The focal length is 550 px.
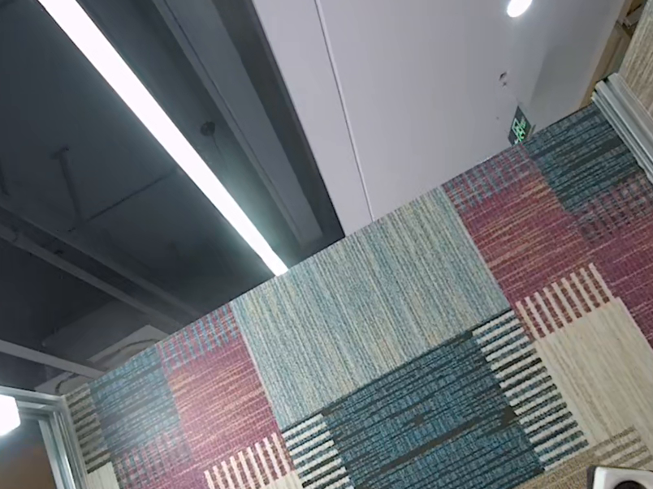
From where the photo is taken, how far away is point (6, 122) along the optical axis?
108.22 inches

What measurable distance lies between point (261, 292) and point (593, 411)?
0.524m

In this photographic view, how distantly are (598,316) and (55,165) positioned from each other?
9.811 ft

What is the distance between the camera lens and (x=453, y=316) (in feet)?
2.721

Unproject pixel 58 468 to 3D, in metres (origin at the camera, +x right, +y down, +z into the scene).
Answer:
(-0.423, 0.333, 0.829)

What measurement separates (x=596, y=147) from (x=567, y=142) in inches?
1.73

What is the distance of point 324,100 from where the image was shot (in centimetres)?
247.6

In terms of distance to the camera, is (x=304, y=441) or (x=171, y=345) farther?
(x=171, y=345)

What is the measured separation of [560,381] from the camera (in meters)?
0.775

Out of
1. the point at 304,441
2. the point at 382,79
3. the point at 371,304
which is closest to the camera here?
the point at 304,441

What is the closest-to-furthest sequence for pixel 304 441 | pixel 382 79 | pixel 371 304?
1. pixel 304 441
2. pixel 371 304
3. pixel 382 79

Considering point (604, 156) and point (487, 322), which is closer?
point (487, 322)

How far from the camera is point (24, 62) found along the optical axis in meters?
2.577

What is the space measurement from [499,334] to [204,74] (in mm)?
2207

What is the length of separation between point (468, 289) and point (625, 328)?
8.94 inches

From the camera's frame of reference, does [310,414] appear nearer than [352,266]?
Yes

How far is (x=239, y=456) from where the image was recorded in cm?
81.2

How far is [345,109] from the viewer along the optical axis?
2597 millimetres

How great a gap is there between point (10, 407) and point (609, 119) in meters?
0.979

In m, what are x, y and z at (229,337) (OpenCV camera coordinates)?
(-0.157, 0.145, 0.875)

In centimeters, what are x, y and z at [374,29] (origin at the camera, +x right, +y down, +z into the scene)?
(18.5, -77.3, 226.6)

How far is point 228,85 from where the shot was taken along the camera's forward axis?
9.181 feet

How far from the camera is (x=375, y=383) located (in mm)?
815
